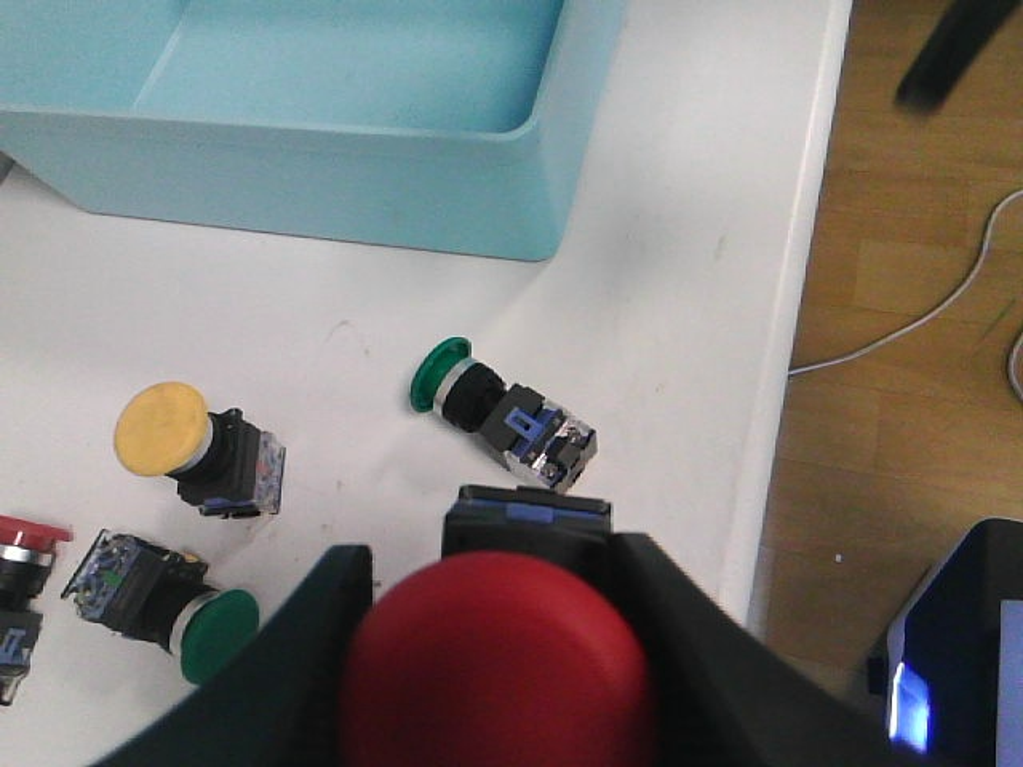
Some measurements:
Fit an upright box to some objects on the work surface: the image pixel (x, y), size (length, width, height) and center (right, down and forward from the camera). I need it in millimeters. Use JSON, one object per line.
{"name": "green push button", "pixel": [432, 371], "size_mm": [36, 9, 32], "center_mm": [-30, -2, 348]}

